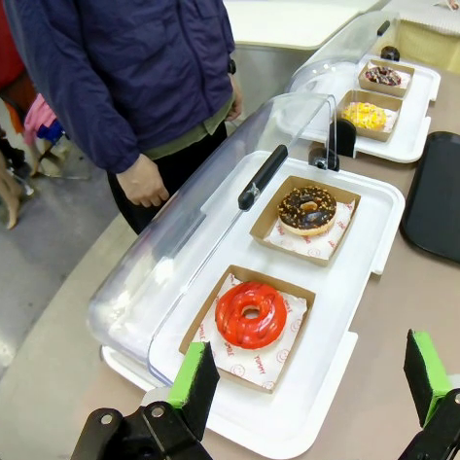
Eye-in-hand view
Does the chocolate donut seen at x=307, y=209 measure less than 0.2 meters from side to side? Yes or no? yes
What's the minimum gripper opening that fits around the red-glazed donut seen at x=247, y=333, in metres? Tell me briefly. Something like 0.089 meters.
For this image, determine the depth of the red-glazed donut seen at x=247, y=333. Report lengths in metres. Tell me briefly. It's about 0.418 meters away.
how far the red-glazed donut seen at x=247, y=333 from the chocolate donut seen at x=307, y=209
Report lengths in metres. Tell me briefly. roughly 0.225 meters
What is the distance between the camera and the chocolate donut seen at x=307, y=209, in metres? Tell me briefly. 0.552 meters, roughly.
